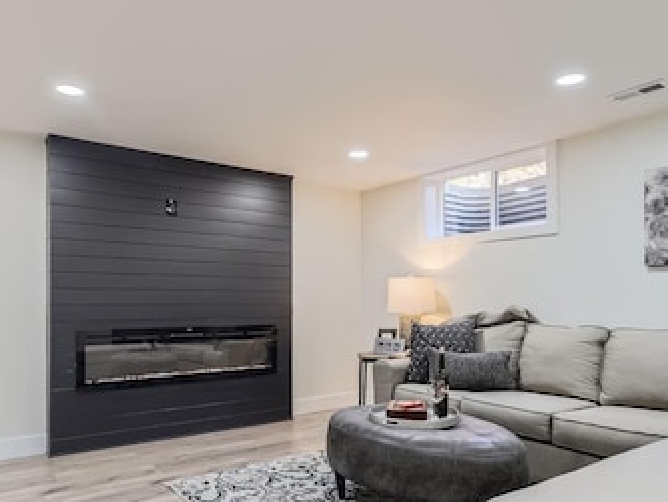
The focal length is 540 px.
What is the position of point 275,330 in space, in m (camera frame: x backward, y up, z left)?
(-5.06, -0.78, 0.56)

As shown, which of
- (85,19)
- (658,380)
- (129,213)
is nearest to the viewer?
(85,19)

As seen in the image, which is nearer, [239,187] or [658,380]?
[658,380]

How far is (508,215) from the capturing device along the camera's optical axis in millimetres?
4598

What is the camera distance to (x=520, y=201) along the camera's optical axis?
4.52 metres

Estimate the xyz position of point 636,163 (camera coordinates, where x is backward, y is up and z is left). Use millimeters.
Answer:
(-3727, 566, -2042)

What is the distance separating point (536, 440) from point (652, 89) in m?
2.13

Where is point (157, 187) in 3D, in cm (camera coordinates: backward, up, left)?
(-449, 49, 145)

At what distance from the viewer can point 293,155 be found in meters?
4.60

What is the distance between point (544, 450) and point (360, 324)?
3009mm

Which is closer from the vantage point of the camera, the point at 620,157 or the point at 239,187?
the point at 620,157

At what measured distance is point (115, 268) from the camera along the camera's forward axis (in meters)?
4.22

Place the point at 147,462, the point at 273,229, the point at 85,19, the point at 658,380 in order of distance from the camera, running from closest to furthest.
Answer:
the point at 85,19, the point at 658,380, the point at 147,462, the point at 273,229

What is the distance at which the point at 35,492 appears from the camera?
304cm

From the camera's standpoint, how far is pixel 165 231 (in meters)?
4.51

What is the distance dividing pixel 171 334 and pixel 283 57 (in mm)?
2578

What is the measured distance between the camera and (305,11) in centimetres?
239

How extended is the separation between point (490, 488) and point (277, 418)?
2.99 metres

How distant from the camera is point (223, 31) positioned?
8.34ft

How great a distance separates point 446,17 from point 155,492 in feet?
9.63

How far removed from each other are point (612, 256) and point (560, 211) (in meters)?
0.53

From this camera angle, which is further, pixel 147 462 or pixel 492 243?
pixel 492 243

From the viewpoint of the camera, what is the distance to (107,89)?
318 centimetres
